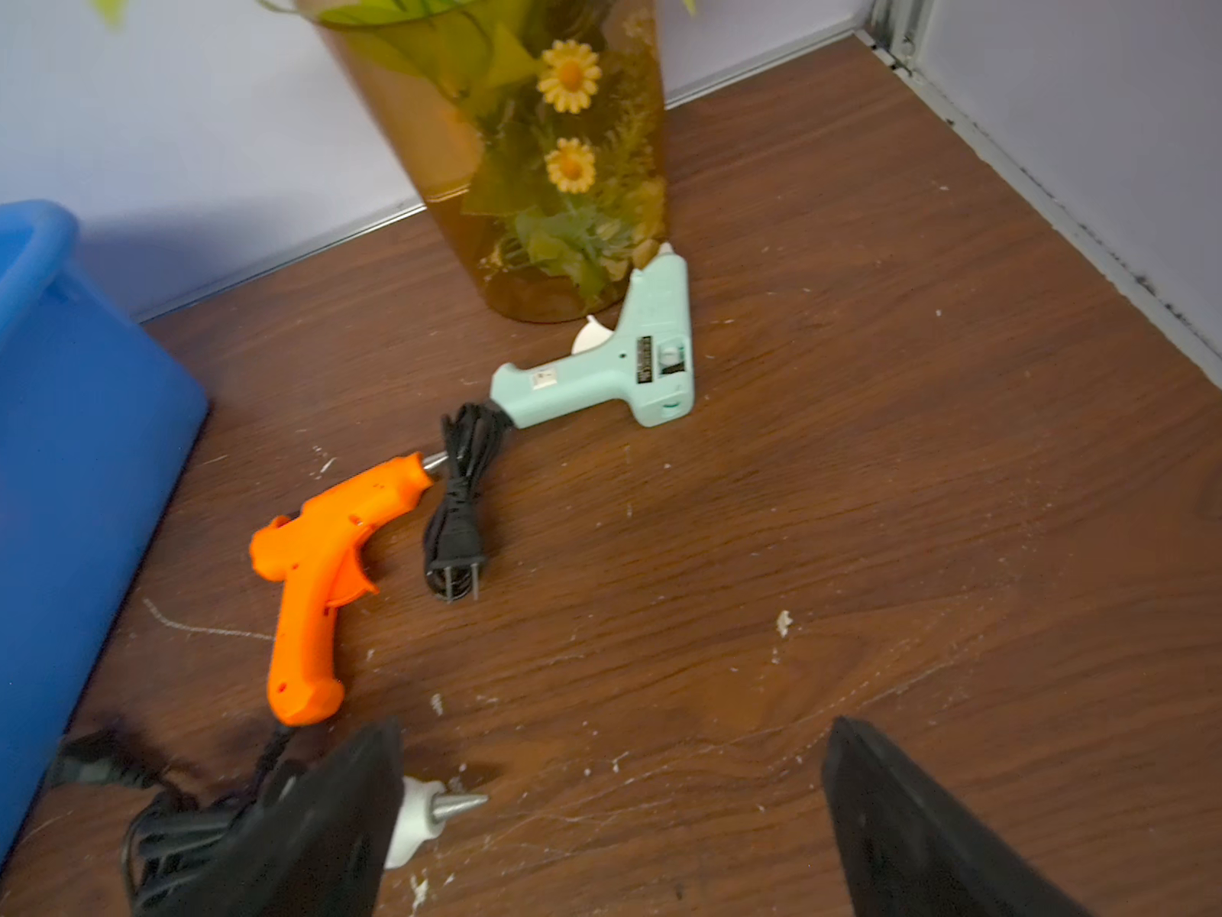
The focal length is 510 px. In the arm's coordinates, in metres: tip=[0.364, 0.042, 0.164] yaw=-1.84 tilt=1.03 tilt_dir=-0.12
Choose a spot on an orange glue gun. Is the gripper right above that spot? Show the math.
Orange glue gun: at (306, 549)
Spot straight below the gripper: (688, 781)
Gap right in the picture: about -0.192 m
Gap up in the picture: about 0.099 m
Picture right, in the arm's axes = (cos(yaw), sin(yaw)) = (cos(-1.84), sin(-1.84)) = (-0.266, -0.964)
Picture up, in the arm's axes = (-sin(yaw), cos(yaw)) = (0.964, -0.266)
Move = gap right * picture right + gap up * picture up = -0.192 * (-0.266, -0.964) + 0.099 * (0.964, -0.266) = (0.147, 0.159) m
Target = tip + move = (0.364, 0.042) + (0.147, 0.159) = (0.511, 0.201) m
Distance to move = sqrt(0.147^2 + 0.159^2) = 0.217 m
Lined up (within 0.02 m)? 0.217 >= 0.02, so no
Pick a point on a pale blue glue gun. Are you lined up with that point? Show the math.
Pale blue glue gun: at (632, 364)
Spot straight below the gripper: (688, 781)
Gap right in the picture: about -0.011 m
Gap up in the picture: about 0.184 m
Picture right, in the arm's axes = (cos(yaw), sin(yaw)) = (cos(-1.84), sin(-1.84)) = (-0.266, -0.964)
Picture up, in the arm's axes = (-sin(yaw), cos(yaw)) = (0.964, -0.266)
Move = gap right * picture right + gap up * picture up = -0.011 * (-0.266, -0.964) + 0.184 * (0.964, -0.266) = (0.180, -0.038) m
Target = tip + move = (0.364, 0.042) + (0.180, -0.038) = (0.544, 0.004) m
Distance to move = sqrt(0.180^2 + (-0.038)^2) = 0.184 m
Lined up (within 0.02 m)? 0.184 >= 0.02, so no
